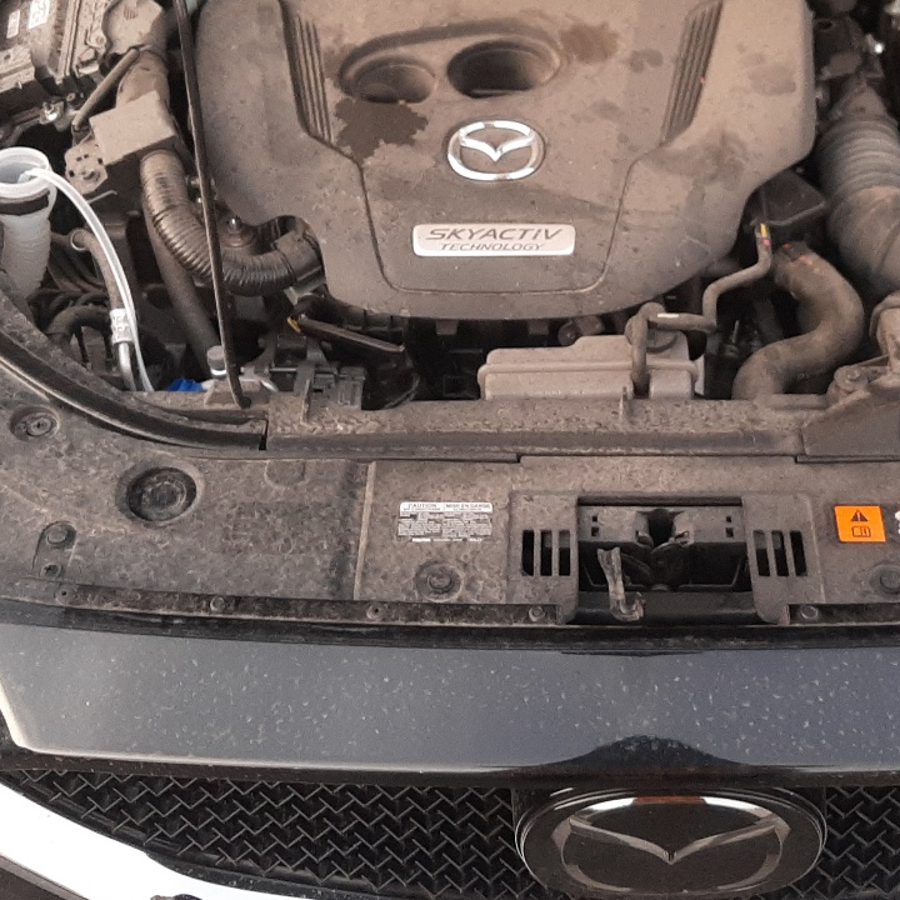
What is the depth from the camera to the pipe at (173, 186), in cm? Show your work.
Edges: (134, 73), (311, 274)
True size across the view ≈ 25.2 cm
Apparent size = √((311 − 134)² + (274 − 73)²) = 268 px
Focal length ≈ 1500 px
Depth = focal length × true size / apparent size = 1500 × 25.2 / 268 = 141.0 cm
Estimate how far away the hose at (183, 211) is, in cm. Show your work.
Edges: (123, 83), (294, 284)
True size across the view ≈ 24.8 cm
Apparent size = √((294 − 123)² + (284 − 83)²) = 264 px
Depth = focal length × true size / apparent size = 1500 × 24.8 / 264 = 140.9 cm
